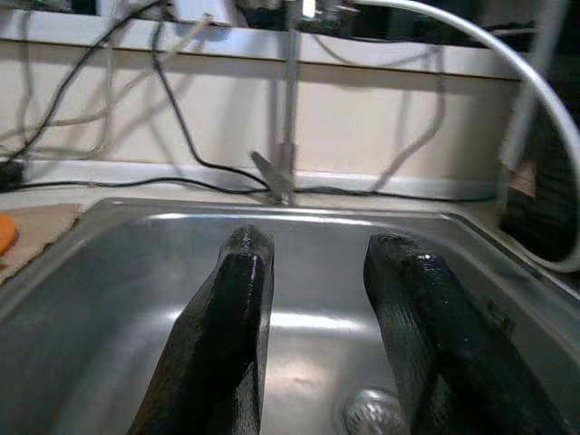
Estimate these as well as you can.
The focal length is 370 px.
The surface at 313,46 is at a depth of 19 in.
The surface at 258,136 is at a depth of 22 in.
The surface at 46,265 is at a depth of 14 in.
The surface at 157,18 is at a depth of 19 in.
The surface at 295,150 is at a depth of 20 in.
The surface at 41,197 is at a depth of 20 in.
